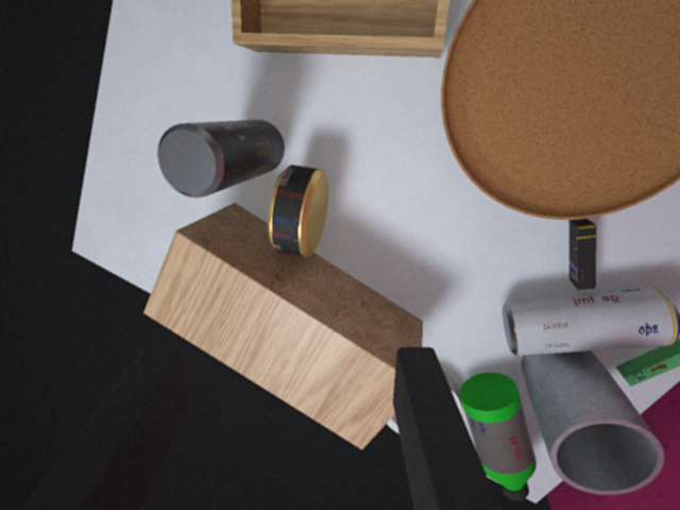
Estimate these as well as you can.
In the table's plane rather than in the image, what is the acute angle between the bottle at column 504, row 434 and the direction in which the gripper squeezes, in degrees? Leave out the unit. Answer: 70
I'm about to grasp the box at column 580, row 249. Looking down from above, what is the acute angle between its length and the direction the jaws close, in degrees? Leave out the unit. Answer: 78
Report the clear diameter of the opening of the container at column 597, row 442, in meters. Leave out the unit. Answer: 0.069
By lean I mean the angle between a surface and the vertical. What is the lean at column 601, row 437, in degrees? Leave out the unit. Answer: 1
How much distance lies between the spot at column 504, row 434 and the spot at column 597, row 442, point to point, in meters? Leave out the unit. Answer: 0.079
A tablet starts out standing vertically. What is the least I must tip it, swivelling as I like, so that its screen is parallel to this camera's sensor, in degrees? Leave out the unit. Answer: 66
